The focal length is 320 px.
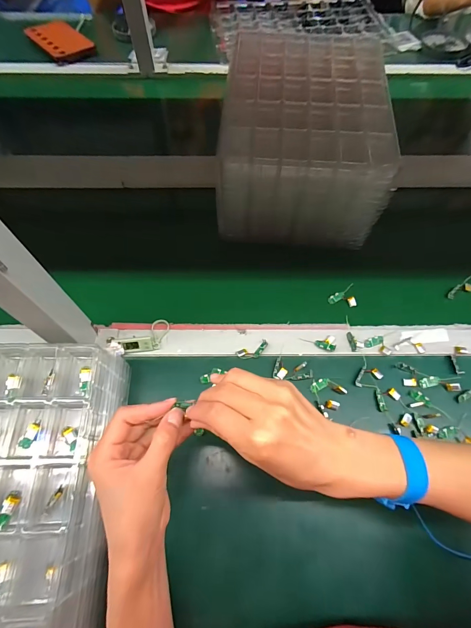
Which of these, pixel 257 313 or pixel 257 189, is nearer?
pixel 257 189

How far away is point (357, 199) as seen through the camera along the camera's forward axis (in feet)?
1.482

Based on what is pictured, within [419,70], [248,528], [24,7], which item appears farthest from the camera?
[24,7]

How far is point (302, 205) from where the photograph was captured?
47.1 centimetres

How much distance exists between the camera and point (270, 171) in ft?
1.369

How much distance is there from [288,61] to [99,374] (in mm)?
534

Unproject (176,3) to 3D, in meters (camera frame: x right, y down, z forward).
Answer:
(-0.167, -0.887, 0.900)

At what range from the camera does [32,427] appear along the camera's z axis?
0.322 meters

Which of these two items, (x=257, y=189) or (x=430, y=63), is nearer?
(x=257, y=189)

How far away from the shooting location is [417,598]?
33.0 centimetres

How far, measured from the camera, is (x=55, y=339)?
38.3 cm

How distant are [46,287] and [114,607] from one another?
0.291 meters

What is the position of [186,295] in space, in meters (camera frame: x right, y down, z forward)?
(-0.155, -0.058, 1.001)

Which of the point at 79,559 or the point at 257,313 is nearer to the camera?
the point at 79,559

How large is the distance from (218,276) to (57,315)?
0.728 metres

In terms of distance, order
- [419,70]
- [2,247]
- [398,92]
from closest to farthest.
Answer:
[2,247]
[419,70]
[398,92]

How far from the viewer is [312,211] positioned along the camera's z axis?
1.583 feet

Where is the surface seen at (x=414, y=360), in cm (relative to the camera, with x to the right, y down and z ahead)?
(25.8, 6.7, 45.6)

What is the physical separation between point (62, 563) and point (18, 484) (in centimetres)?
9.2

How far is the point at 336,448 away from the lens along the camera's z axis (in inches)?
9.48

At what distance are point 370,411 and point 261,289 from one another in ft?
2.316

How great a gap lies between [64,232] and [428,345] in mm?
736

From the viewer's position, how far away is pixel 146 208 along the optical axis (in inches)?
34.21
